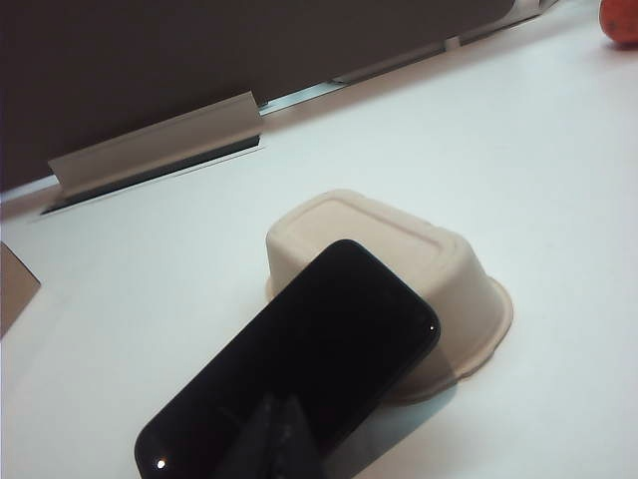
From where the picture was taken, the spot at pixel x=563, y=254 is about 295 mm away.
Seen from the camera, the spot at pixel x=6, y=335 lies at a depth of 443 mm.
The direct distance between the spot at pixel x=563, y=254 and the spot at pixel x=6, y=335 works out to 495 mm.
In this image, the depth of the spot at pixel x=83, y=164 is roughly 767 mm.
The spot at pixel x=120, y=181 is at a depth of 750 mm.
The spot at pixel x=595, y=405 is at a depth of 211 mm.
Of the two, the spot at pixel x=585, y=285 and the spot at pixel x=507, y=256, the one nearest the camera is the spot at pixel x=585, y=285.
